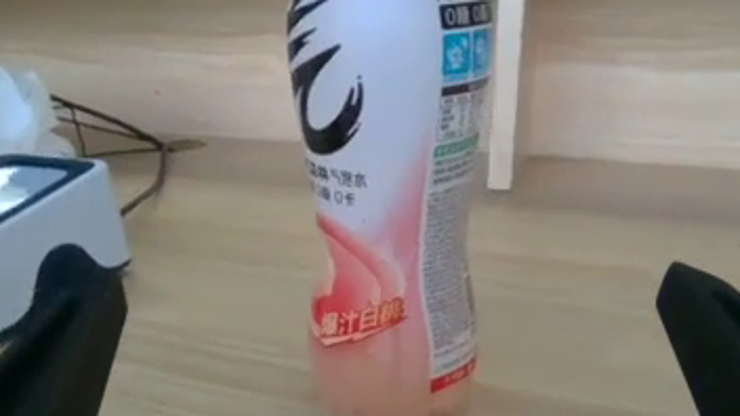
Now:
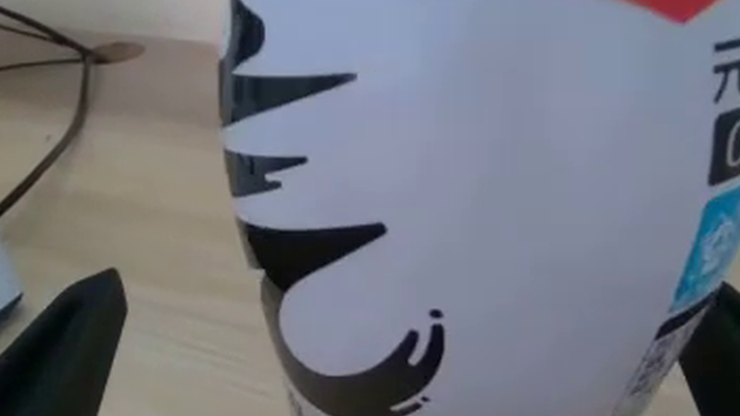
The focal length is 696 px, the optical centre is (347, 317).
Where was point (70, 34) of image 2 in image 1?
[151, 133]
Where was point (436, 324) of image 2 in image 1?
[359, 82]
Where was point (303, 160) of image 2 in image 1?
[314, 30]
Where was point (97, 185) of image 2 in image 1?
[175, 214]
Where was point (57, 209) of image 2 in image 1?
[148, 225]
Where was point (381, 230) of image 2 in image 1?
[339, 46]
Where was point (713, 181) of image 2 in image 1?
[444, 28]
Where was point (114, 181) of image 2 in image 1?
[187, 211]
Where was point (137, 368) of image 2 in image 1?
[208, 296]
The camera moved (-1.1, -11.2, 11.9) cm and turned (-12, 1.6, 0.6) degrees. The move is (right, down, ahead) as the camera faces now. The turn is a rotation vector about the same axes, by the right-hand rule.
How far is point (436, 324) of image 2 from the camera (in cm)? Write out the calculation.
Match in image 1: (359, 82)
Lens distortion: small
With the camera's turn undone = (359, 82) rotated by (12, -1.6, -0.6) degrees = (336, -96)
Shift in y = -96 - 324 = -420 px
Pixels from centre = -96 - 317 = -413 px
Depth = (focal length * move down - pixels from centre * move ahead) / shift = (696 * (-11.2) - (-413) * 11.9) / (-420) = (-7795.2 - (-4914.7)) / (-420) = -2880.5 / (-420) = 6.9 cm
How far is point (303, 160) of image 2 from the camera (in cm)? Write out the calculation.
Match in image 1: (314, 30)
Lens distortion: small
With the camera's turn undone = (314, 30) rotated by (12, -1.6, -0.6) degrees = (285, -160)
Shift in y = -160 - 160 = -320 px
Pixels from centre = -160 - 317 = -477 px
Depth = (focal length * move down - pixels from centre * move ahead) / shift = (696 * (-11.2) - (-477) * 11.9) / (-320) = (-7795.2 - (-5676.3)) / (-320) = -2118.9 / (-320) = 6.6 cm
